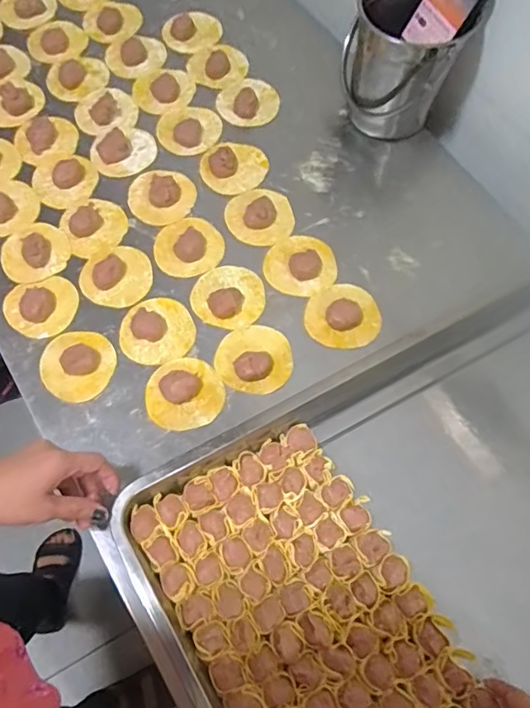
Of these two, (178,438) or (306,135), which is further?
(306,135)

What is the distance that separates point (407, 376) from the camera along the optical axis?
580 mm

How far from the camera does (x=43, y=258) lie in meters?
0.620

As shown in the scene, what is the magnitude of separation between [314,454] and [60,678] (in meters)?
0.947

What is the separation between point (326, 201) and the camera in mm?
691

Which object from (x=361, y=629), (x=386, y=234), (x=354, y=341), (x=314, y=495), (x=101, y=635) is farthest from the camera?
(x=101, y=635)

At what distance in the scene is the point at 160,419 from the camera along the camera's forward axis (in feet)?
1.807

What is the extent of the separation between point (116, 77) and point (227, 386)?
47.8cm

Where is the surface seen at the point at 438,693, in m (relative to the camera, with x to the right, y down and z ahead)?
(0.141, 0.283, 0.427)

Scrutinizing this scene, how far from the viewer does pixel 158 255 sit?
0.638 meters

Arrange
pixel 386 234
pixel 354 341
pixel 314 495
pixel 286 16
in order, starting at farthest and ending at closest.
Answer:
pixel 286 16 > pixel 386 234 > pixel 354 341 > pixel 314 495

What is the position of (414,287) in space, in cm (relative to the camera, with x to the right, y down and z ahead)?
(16.6, -6.8, 65.8)

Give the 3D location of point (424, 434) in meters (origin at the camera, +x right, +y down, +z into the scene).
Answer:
(0.162, 0.090, 0.575)

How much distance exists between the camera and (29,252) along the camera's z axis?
61.0cm

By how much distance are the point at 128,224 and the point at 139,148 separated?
0.121 meters

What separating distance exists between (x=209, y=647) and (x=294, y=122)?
626 mm

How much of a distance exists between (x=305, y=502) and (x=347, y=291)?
0.249 metres

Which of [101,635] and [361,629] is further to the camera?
[101,635]

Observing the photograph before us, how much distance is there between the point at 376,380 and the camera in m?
0.567

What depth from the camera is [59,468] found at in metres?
0.417

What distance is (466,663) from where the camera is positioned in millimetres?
452

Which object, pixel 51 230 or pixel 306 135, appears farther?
pixel 306 135

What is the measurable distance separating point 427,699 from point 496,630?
110 mm
